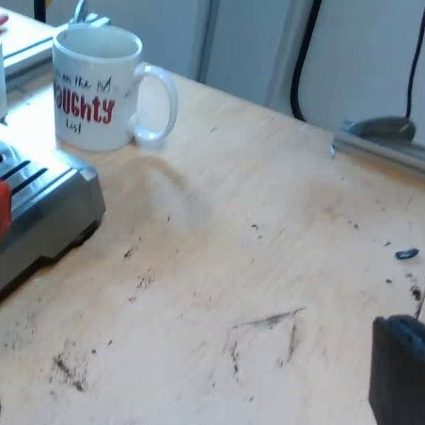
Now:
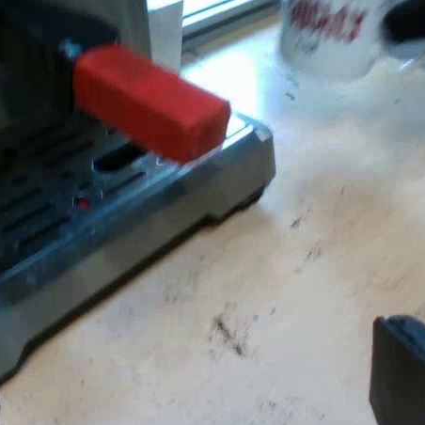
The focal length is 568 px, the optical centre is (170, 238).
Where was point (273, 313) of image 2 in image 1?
[109, 344]
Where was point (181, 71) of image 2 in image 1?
[9, 112]
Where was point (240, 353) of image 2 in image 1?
[80, 389]
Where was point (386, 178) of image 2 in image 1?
[206, 202]
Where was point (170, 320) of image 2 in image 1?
[10, 366]
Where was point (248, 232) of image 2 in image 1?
[83, 268]
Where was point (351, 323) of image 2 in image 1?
[180, 343]
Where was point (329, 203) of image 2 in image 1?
[157, 231]
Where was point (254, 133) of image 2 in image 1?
[79, 174]
